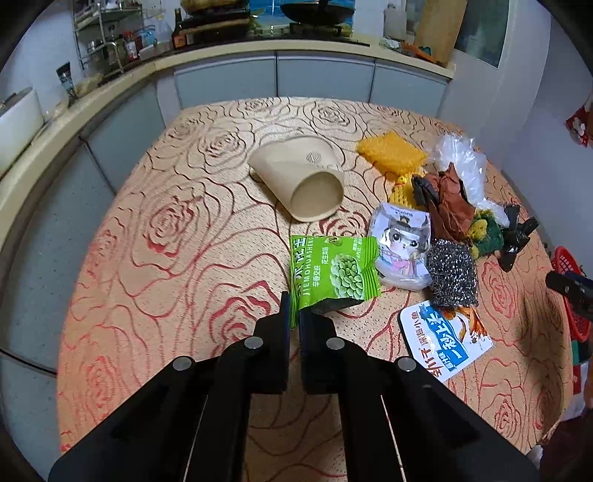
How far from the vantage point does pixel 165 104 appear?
0.63 meters

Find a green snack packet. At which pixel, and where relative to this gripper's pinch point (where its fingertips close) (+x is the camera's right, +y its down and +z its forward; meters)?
(334, 271), offset (0.020, -0.021, -0.016)

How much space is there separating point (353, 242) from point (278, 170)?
10.0 cm

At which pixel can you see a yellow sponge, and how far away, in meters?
(389, 152), 0.246 meters

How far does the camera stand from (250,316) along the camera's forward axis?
159 mm

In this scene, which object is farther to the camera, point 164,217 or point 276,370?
point 164,217

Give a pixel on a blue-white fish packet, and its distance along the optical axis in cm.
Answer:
[445,337], 14.1 cm

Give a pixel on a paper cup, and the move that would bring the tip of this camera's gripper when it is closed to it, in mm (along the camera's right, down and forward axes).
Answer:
[300, 178], offset (5, -85, 42)

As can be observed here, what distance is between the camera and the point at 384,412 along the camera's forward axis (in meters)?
0.04

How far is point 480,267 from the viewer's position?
18.3cm

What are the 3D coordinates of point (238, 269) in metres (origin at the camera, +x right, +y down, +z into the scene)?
(-0.045, 0.021, 0.181)

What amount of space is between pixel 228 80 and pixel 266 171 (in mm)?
677

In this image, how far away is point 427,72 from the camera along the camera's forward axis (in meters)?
0.61

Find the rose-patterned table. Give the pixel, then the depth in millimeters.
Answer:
(167, 241), 195 millimeters

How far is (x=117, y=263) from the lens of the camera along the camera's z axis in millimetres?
178

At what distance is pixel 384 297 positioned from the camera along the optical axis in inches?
6.63

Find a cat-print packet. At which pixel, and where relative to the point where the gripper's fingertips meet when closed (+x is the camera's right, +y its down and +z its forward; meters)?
[402, 245], offset (0.086, -0.033, 0.037)

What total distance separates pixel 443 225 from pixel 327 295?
143 mm

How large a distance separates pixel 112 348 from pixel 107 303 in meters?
0.04

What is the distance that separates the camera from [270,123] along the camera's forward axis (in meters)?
0.32

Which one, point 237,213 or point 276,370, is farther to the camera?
point 237,213

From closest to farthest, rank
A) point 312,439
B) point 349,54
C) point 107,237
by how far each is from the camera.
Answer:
point 312,439, point 107,237, point 349,54

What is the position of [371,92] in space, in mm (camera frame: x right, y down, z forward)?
(298, -586, 706)
